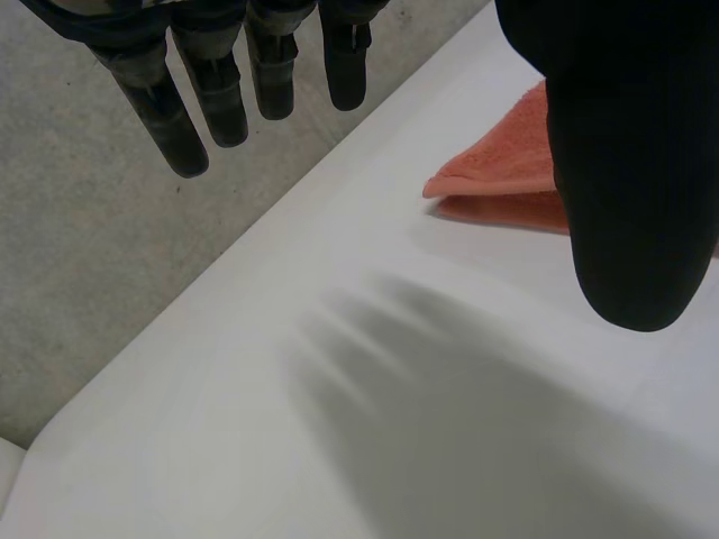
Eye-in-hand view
3D dist pixel (x=155, y=504) to pixel (x=174, y=436) = 57 millimetres
deeper object, pixel (x=174, y=436) vs pixel (x=179, y=186) = pixel (x=179, y=186)
pixel (x=155, y=504) depth = 291 millimetres
pixel (x=127, y=499) z distance from camera = 315 millimetres
depth at pixel (x=560, y=302) = 231 millimetres
closer: pixel (x=371, y=56) or pixel (x=436, y=89) = pixel (x=436, y=89)
line length pixel (x=371, y=56) to pixel (x=179, y=186) = 337 millimetres
